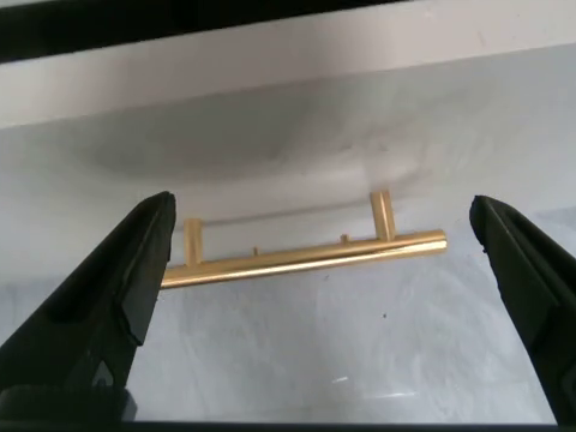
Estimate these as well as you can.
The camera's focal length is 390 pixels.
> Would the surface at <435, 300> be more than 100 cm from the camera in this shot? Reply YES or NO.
NO
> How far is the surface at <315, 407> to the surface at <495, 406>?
26.7 cm
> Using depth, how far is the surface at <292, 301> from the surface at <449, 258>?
25.8 cm
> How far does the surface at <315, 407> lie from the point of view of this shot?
59.8 cm
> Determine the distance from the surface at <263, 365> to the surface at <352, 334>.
14.7 cm
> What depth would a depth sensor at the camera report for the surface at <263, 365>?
61.5 cm
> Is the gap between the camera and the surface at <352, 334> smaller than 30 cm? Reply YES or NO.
NO
